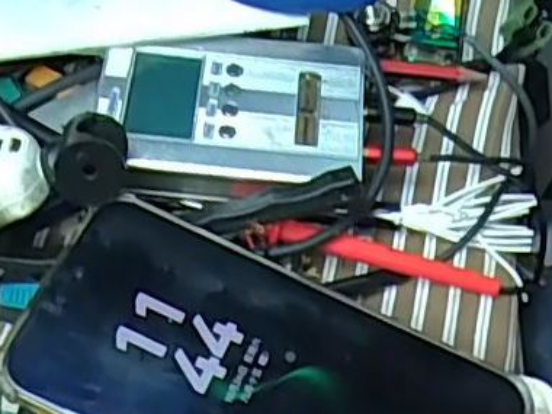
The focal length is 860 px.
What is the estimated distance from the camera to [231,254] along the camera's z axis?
29.9 cm

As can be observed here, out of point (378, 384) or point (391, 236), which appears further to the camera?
point (391, 236)

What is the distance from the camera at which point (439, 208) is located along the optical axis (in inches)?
13.62

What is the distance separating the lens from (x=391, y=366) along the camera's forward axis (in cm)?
28.9

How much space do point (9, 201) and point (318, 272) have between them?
0.409 feet

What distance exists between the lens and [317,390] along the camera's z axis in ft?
0.92

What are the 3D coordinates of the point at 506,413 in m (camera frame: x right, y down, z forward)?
(0.076, 0.068, 0.284)

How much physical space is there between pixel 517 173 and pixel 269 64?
0.372ft

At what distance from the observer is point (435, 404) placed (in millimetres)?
284

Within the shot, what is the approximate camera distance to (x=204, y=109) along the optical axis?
0.33m

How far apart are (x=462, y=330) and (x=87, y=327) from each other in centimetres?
14.8

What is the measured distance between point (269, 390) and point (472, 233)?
0.381 feet

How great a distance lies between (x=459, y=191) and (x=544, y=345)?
0.08 m

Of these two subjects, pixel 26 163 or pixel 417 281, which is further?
pixel 417 281

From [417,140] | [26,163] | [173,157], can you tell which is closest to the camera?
[26,163]

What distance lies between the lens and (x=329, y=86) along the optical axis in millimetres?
340

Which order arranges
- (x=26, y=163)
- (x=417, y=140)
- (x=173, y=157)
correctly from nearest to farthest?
(x=26, y=163)
(x=173, y=157)
(x=417, y=140)

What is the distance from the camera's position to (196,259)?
0.970 feet

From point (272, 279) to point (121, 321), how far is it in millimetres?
53

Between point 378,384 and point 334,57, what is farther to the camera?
point 334,57

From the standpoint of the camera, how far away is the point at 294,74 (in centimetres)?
34.1

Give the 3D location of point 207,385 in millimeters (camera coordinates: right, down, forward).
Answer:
(-22, 57, 275)

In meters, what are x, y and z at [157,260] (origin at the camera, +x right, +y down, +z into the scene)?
(-0.040, 0.018, 0.292)
